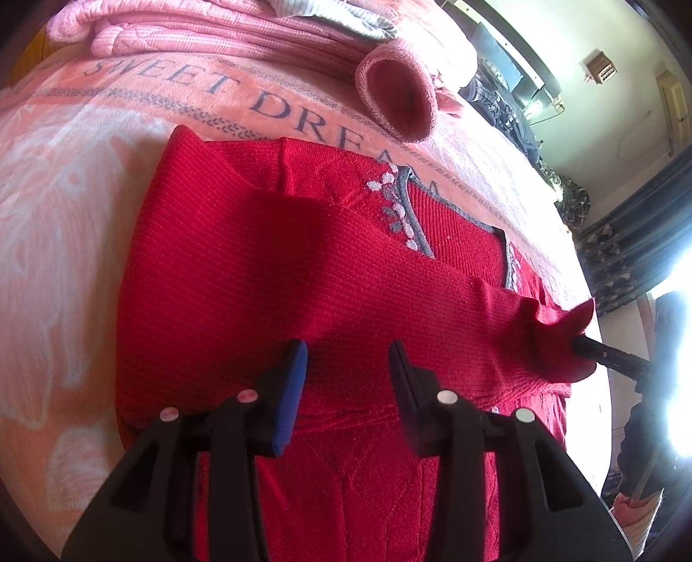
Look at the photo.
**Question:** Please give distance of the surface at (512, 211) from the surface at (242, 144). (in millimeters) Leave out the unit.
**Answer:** 453

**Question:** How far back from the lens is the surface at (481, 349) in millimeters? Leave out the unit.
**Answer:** 171

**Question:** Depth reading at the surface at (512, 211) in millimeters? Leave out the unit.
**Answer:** 406

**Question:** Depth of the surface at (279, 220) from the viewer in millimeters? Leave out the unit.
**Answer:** 132

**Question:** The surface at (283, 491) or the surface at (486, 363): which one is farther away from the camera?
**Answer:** surface at (486, 363)

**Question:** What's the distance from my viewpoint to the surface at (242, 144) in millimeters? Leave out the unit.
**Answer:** 147

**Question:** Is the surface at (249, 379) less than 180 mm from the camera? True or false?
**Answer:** True

